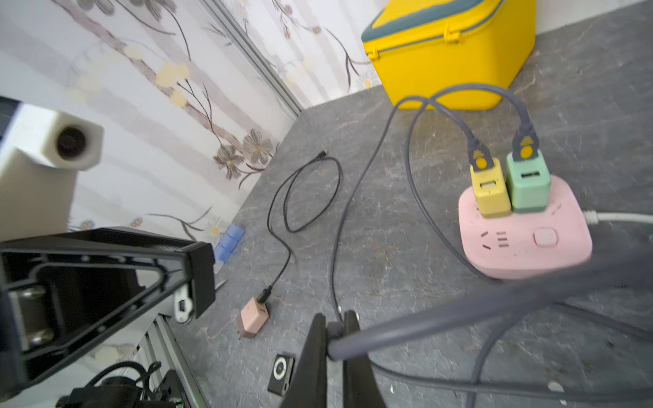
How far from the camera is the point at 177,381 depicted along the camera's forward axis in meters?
0.421

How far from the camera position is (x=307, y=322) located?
1.121 ft

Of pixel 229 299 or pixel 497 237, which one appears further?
pixel 229 299

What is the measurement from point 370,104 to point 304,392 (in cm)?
58.8

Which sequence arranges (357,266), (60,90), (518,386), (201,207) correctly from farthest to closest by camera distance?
(201,207) > (60,90) > (357,266) > (518,386)

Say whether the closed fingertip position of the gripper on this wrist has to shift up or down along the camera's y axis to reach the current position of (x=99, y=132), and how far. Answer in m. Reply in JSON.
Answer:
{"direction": "up", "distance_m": 0.093}

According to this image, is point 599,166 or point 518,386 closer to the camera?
point 518,386

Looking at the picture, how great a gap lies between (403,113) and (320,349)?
1.576 feet

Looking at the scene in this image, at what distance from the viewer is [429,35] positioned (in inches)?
12.42

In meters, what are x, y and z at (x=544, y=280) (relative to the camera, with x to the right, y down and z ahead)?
(0.057, 0.021, 0.062)

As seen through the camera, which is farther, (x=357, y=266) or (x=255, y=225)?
(x=255, y=225)

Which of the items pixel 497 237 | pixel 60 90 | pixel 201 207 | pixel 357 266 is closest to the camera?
pixel 497 237

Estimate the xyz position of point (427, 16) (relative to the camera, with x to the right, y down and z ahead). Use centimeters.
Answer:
(12.9, -22.8, 30.9)

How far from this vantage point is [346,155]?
1.702ft

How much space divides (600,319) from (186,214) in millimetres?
775

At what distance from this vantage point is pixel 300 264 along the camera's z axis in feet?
1.363

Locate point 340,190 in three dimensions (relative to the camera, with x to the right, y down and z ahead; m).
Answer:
(0.018, -0.015, 0.462)

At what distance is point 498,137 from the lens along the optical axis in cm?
32.0

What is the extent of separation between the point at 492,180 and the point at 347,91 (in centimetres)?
57.3

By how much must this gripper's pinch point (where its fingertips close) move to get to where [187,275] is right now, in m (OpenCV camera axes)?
(-0.086, -0.008, 0.041)

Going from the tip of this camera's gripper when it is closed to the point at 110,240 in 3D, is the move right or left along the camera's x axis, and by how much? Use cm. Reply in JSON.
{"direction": "left", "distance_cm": 14.0}

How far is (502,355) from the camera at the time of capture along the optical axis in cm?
20.4

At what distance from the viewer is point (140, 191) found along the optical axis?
57.2 centimetres

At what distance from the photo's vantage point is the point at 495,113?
1.132ft

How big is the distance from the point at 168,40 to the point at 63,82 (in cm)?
24.0

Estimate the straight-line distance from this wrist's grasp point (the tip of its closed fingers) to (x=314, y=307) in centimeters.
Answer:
27.5

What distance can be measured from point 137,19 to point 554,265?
874 mm
